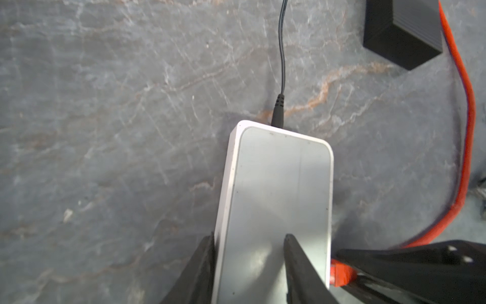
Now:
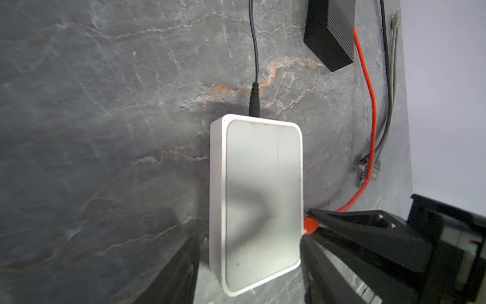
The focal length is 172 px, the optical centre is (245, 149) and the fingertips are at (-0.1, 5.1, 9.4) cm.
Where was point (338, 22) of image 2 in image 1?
[411, 11]
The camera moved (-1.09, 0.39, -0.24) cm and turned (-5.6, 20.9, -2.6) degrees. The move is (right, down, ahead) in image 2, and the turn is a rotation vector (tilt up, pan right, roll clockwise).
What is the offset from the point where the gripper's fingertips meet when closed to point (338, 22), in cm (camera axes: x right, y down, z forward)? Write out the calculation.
Same point in image 1: (411, 11)
Lens distortion: small
Without the rotation = (411, 11) rotated by (5.6, -20.9, 2.6) degrees = (330, 24)
Shift in x = 330 - 338 = -8 px, too small to triangulate
Estimated depth ~ 19.5 cm
Right of the camera ~ 10.6 cm
Down from the camera ~ -13.6 cm
From the fingertips = (right, down, depth) - fingertips = (10.6, -13.6, 19.5) - (-0.1, 5.1, 9.4) = (10.7, -18.7, 10.1) cm
Between the fingers? no
